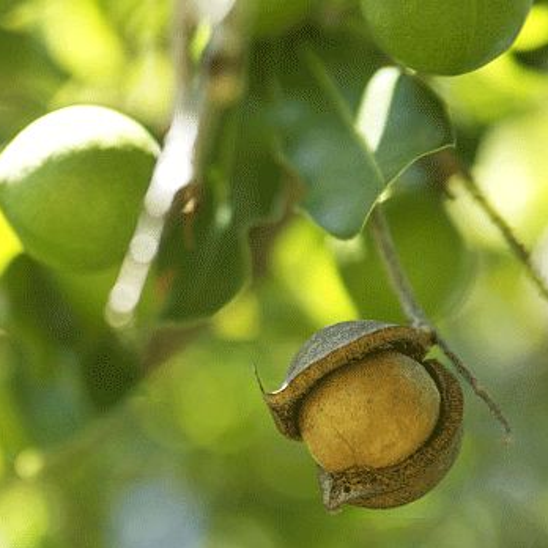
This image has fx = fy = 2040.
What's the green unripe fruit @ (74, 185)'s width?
31 mm.
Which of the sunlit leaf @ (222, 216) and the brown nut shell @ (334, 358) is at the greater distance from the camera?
The sunlit leaf.
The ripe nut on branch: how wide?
32 mm.
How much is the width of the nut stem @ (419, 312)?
3 mm.
